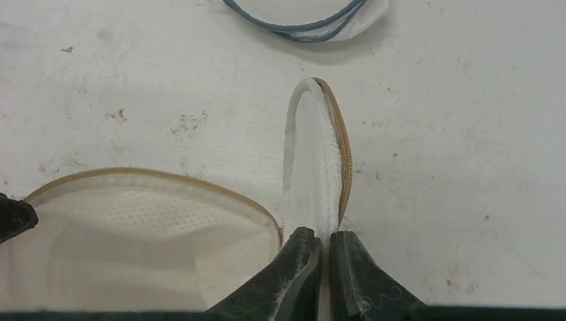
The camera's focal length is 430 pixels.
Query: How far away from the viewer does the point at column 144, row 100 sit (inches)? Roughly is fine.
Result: It's roughly 18 in from the lens.
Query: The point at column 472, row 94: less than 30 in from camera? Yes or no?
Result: yes
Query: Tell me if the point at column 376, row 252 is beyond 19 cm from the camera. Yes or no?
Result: yes
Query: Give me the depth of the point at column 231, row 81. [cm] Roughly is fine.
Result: Approximately 45 cm.
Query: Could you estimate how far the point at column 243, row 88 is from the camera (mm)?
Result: It's about 450 mm away.
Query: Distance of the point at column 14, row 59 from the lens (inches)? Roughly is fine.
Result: That's 18 in.
